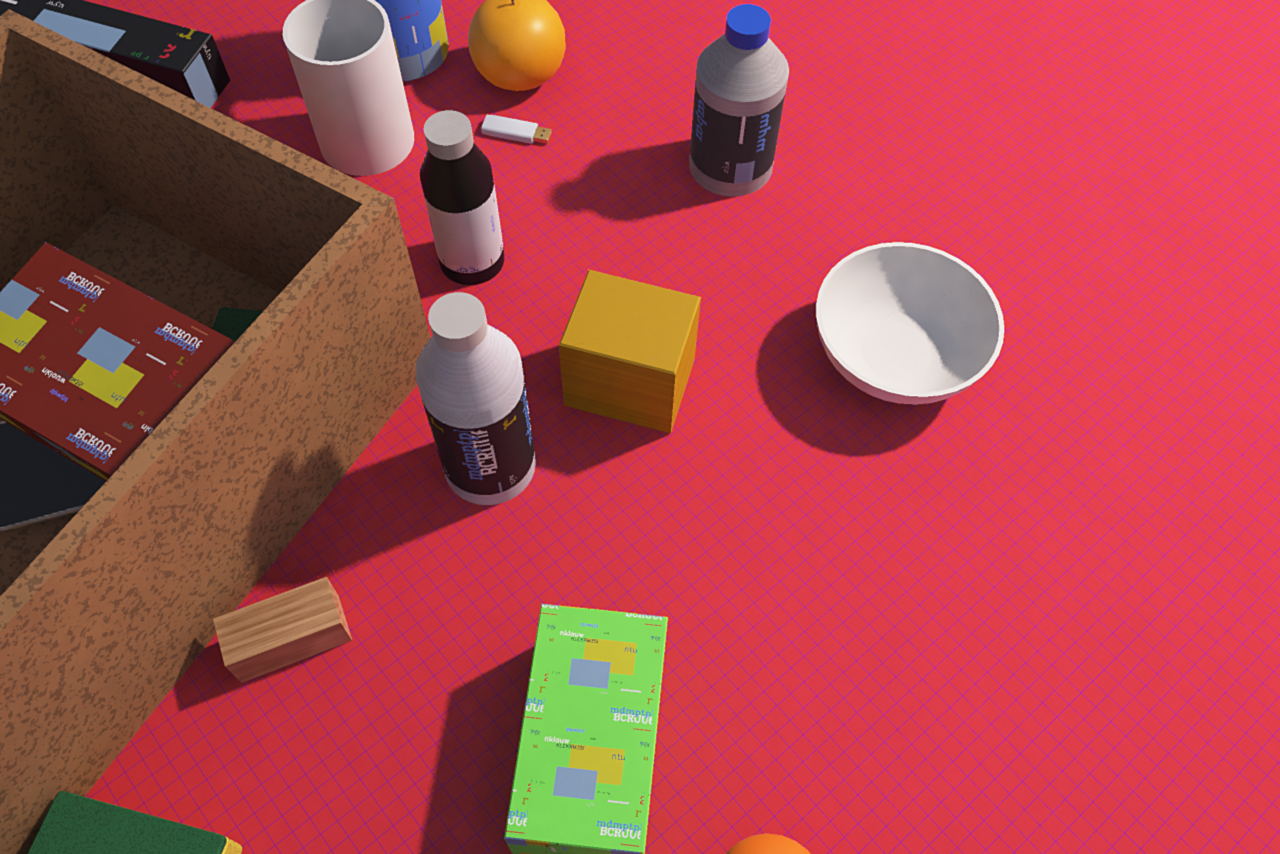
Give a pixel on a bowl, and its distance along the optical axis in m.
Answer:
(908, 322), 0.800 m

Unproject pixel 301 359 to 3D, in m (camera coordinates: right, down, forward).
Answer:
(-0.190, -0.038, 0.628)

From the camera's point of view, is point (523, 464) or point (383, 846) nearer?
point (383, 846)

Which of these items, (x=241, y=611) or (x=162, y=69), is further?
(x=162, y=69)

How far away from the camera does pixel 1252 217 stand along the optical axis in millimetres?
858

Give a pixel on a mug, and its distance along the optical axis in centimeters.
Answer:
[352, 89], 79.1 centimeters

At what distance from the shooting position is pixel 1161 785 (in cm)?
64.8

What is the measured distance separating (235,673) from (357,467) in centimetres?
15.4

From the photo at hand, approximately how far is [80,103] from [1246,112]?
88.1cm

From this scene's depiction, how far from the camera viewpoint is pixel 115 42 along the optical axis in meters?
0.865

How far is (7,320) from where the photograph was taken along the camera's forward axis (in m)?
0.663

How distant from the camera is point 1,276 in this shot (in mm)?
782

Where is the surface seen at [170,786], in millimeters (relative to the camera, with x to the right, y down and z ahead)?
(-269, 206, 640)

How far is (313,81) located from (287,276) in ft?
0.460

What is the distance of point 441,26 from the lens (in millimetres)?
896

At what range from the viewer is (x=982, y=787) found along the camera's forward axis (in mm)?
646

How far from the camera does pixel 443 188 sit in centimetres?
73.0

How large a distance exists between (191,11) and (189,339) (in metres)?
0.447

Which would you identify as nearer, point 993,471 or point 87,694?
point 87,694
